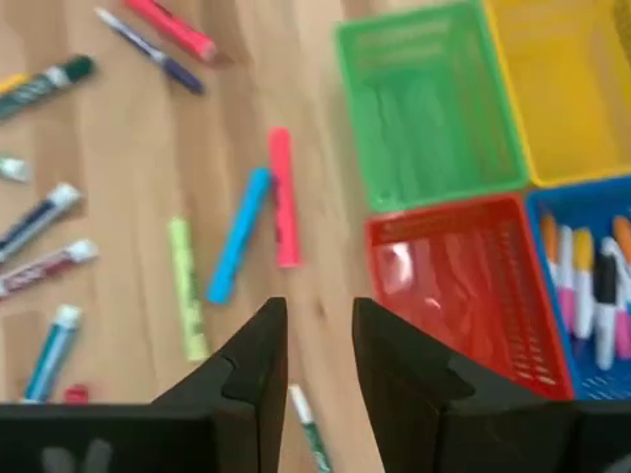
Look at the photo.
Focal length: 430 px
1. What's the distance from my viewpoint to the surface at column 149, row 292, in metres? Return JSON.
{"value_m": 0.356}
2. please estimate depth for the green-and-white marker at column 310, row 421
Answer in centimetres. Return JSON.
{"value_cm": 33.3}
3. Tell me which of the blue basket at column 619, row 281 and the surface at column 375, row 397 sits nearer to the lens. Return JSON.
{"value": "surface at column 375, row 397"}
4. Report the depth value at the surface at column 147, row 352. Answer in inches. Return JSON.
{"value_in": 13.7}
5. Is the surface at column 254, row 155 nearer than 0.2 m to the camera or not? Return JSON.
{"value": false}
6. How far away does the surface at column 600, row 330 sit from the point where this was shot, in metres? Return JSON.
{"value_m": 0.333}
